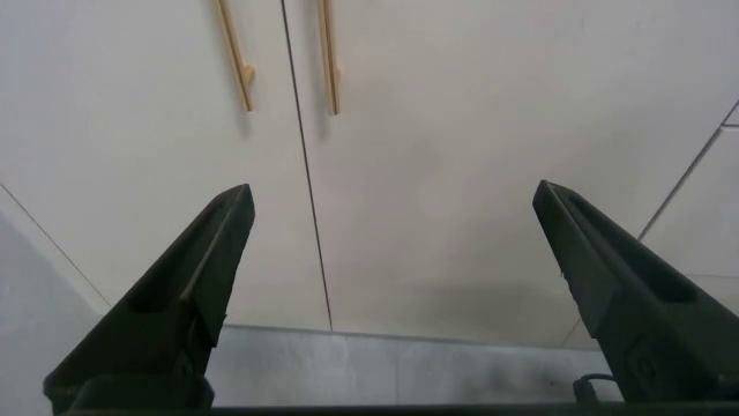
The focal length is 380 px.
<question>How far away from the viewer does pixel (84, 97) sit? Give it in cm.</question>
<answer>The depth is 38 cm.</answer>
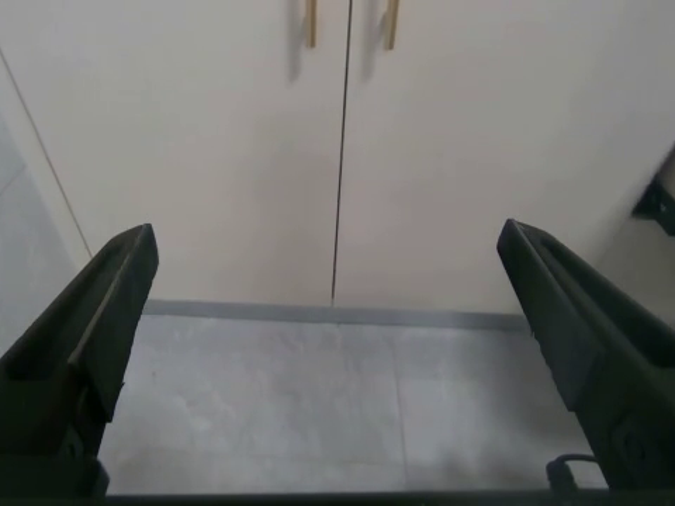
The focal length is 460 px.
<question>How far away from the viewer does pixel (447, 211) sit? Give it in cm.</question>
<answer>The depth is 70 cm.</answer>
